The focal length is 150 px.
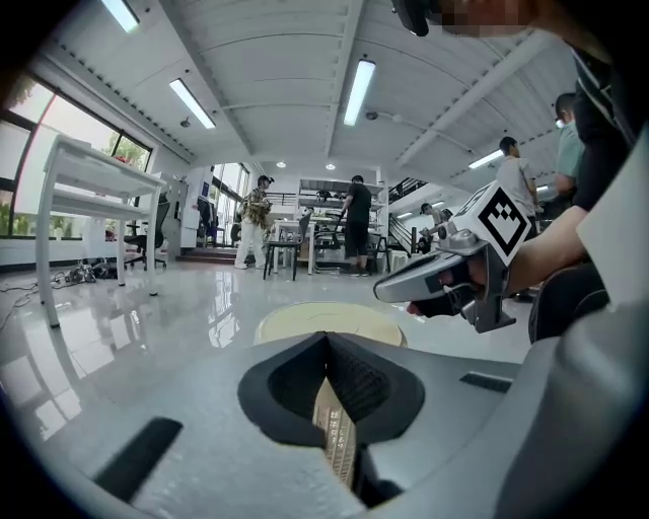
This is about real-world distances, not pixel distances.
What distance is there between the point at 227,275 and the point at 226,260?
1.33 meters

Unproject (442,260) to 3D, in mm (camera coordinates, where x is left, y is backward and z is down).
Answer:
(-127, -141, 3)

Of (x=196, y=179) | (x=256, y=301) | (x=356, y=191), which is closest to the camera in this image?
(x=256, y=301)

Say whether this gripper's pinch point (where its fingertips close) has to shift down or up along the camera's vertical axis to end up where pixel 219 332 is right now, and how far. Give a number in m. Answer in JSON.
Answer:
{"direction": "down", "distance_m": 0.259}

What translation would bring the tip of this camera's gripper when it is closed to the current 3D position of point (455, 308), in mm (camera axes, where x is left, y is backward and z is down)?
(-162, -48, 13)

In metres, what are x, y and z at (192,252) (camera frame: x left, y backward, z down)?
(3.153, -2.990, -0.102)

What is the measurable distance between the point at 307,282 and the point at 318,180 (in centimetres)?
233.5

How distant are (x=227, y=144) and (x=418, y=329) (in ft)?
15.67

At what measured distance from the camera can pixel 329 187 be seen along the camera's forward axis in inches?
129.70

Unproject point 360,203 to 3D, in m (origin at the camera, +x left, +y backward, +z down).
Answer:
(-0.537, -2.205, -0.813)

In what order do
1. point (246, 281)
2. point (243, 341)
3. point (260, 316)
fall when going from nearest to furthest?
point (243, 341), point (260, 316), point (246, 281)

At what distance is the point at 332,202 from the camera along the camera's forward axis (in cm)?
308.9

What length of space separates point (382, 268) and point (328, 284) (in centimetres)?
151.2

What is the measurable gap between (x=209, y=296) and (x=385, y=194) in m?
3.81

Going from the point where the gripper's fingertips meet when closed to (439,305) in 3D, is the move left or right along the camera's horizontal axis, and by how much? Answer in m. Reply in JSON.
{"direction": "right", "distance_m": 0.147}

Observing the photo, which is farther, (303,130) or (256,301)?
(303,130)

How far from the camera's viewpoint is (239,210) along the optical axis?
2.33 meters

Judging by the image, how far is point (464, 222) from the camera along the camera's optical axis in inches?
5.81

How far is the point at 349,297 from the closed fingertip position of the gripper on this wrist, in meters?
1.14

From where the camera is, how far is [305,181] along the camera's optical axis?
311.6 centimetres

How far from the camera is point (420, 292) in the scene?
0.15 metres

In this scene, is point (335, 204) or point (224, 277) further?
point (335, 204)

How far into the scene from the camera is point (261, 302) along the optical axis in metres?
0.94

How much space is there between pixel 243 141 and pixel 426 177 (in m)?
4.91

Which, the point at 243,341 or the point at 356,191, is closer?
the point at 243,341

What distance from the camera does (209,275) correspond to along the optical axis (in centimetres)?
162.0

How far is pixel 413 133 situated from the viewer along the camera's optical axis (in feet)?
7.89
